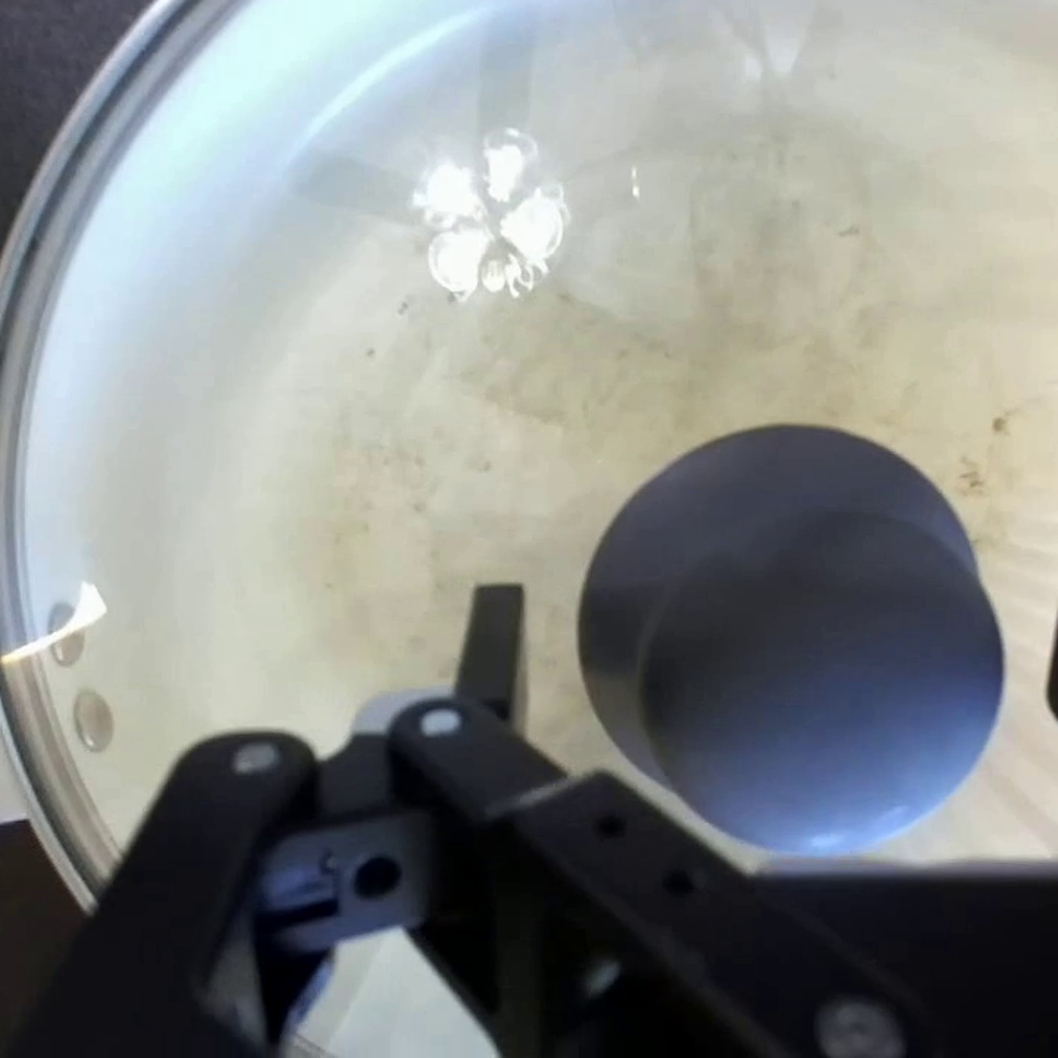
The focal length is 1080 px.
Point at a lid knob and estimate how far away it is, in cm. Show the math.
Pixel: (820, 685)
Edges: (627, 501), (970, 770)
Span in the image = sqrt((970 - 627)^2 + (770 - 501)^2) = 436 px
Actual span: about 6.5 cm
Depth = focal length * actual span / span in the image = 1080 * 6.5 / 436 = 16.1 cm
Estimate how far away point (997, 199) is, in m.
0.248
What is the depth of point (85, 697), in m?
0.217
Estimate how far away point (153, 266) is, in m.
0.208
